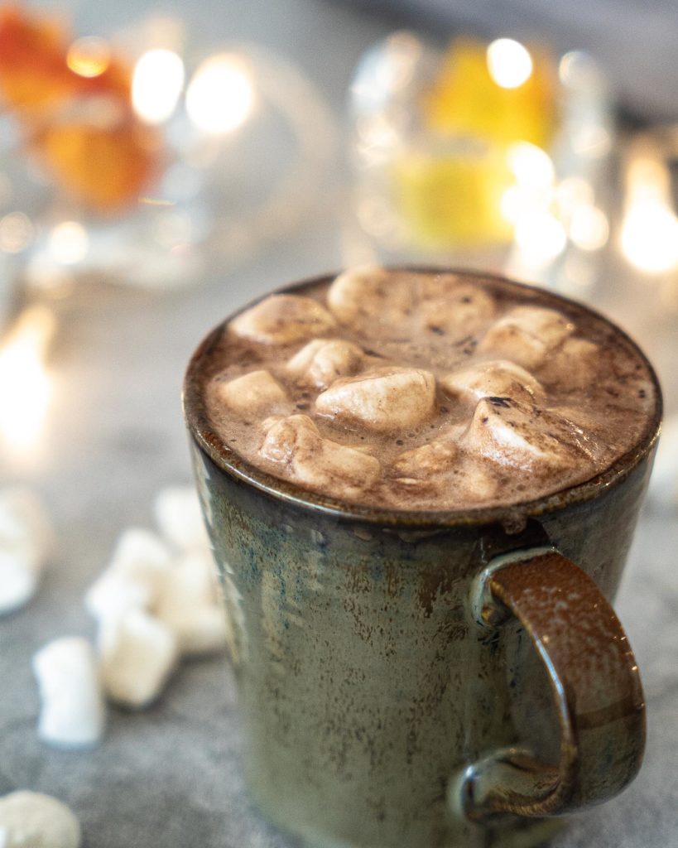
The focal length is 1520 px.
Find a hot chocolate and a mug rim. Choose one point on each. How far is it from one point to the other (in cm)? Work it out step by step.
Hot chocolate: pixel (425, 390), depth ≈ 27.9 cm
Mug rim: pixel (409, 516), depth ≈ 25.4 cm
Difference in the image plane ≈ 2.2 cm
Depth difference = 27.9 - 25.4 = 2.5 cm
Distance = √(difference in the image plane² + depth difference²) = √(2.2² + 2.5²) = 3.3 cm
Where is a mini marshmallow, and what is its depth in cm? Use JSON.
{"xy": [524, 436], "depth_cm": 26.4}
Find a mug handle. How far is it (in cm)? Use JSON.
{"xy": [575, 691], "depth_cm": 24.8}
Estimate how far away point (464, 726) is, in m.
0.28
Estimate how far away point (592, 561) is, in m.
0.27
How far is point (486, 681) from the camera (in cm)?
27.7
